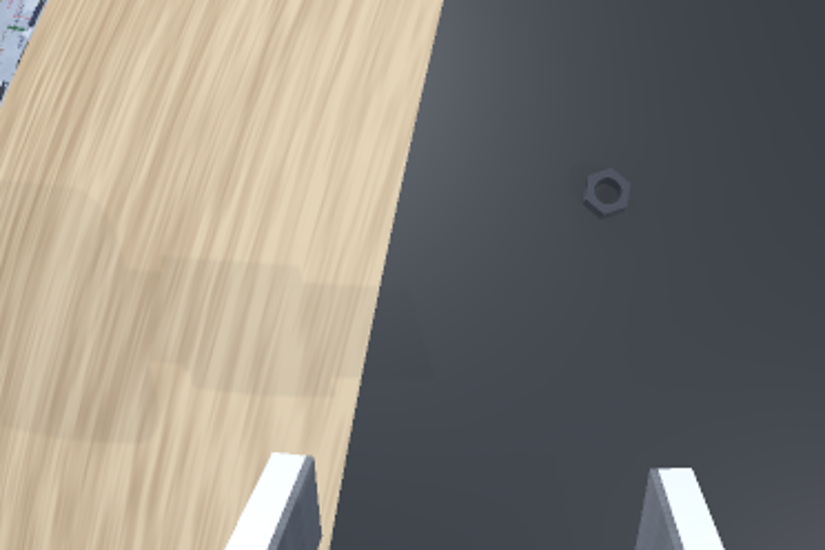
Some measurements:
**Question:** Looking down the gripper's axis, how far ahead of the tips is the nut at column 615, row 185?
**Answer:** Approximately 10.2cm.

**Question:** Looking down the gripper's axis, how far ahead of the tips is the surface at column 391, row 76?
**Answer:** Approximately 12.4cm.

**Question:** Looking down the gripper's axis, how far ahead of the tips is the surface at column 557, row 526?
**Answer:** Approximately 5.4cm.

